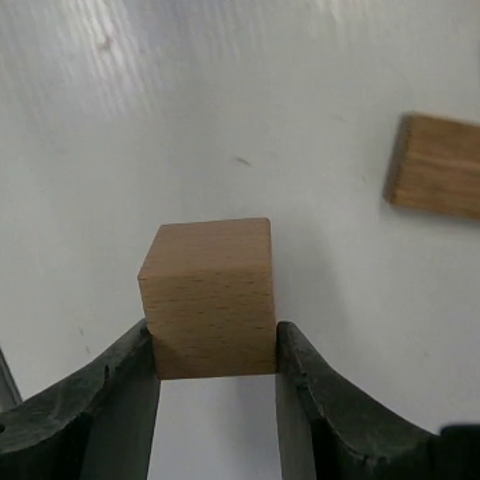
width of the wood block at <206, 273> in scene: 3.1 cm
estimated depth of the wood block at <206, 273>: 12.4 cm
